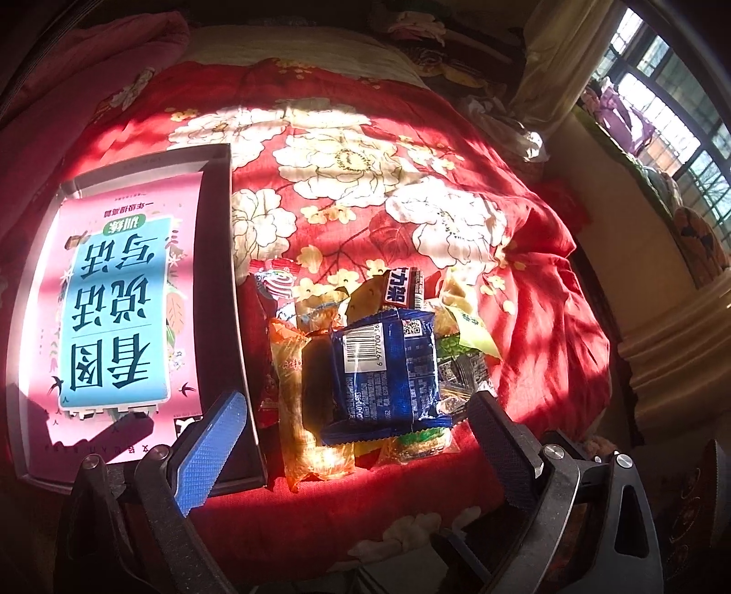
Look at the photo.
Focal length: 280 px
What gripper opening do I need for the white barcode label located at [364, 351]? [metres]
0.020 m.

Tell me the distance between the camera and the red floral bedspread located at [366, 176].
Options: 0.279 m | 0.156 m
0.279 m

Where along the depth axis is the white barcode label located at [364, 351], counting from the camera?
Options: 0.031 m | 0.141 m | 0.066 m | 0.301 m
0.141 m

